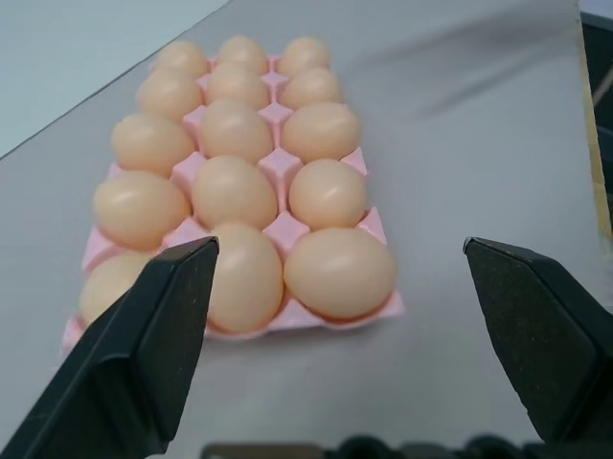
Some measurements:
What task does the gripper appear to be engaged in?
The gripper appears to be approaching a tray of eggs, possibly to pick one up or place one.
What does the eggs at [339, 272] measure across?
48 mm
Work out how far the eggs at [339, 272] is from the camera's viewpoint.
150 mm
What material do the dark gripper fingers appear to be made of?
The fingers appear to be made of black plastic or a rubber-like material.
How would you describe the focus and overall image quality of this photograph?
Somewhat soft and slightly blurry.
